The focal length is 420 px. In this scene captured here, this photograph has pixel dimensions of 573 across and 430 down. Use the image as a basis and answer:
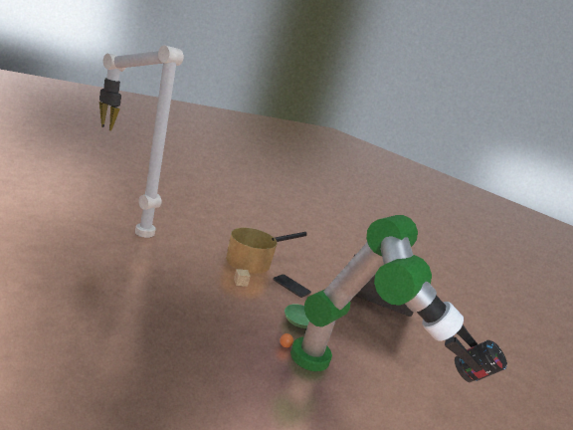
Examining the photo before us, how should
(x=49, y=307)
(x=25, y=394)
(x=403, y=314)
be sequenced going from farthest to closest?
(x=403, y=314)
(x=49, y=307)
(x=25, y=394)

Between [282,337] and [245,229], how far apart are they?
645 millimetres

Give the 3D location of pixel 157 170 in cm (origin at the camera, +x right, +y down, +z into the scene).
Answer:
(-51.8, -17.8, 168.5)

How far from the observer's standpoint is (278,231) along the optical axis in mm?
2215

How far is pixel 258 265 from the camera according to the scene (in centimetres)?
170.8

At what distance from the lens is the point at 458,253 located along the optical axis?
2667 mm

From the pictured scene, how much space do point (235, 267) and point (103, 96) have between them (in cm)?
91.4

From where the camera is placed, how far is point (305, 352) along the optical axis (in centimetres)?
126.3

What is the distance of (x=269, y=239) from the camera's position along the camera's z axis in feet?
6.041

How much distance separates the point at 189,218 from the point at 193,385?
110.6 centimetres

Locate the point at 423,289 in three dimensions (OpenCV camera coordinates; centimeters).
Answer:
(30.7, 16.7, 93.6)

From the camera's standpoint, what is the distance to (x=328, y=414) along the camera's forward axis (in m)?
1.104

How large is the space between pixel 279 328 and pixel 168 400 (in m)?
0.473

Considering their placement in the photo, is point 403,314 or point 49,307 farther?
point 403,314

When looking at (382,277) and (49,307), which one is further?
(49,307)

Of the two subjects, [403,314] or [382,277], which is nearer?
[382,277]

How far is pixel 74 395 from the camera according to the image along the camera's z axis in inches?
37.72

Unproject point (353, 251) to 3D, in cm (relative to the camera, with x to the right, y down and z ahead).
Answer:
(36.0, 19.5, 223.1)

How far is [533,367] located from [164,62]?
71.14 inches

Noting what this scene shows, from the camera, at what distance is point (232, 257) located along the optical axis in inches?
67.65

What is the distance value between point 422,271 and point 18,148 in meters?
2.353

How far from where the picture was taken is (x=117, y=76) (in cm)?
175.9

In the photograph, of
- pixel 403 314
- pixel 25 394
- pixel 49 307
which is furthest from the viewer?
pixel 403 314
